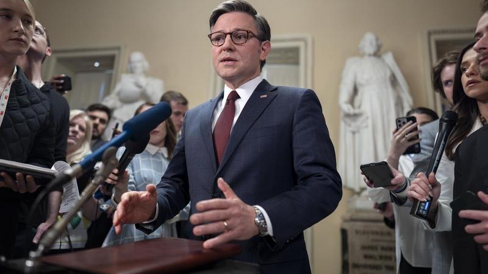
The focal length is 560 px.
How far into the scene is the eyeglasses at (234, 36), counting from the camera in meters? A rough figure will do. 1.7
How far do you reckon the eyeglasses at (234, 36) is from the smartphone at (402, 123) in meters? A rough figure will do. 0.9
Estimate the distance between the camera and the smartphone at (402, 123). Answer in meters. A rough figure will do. 2.2
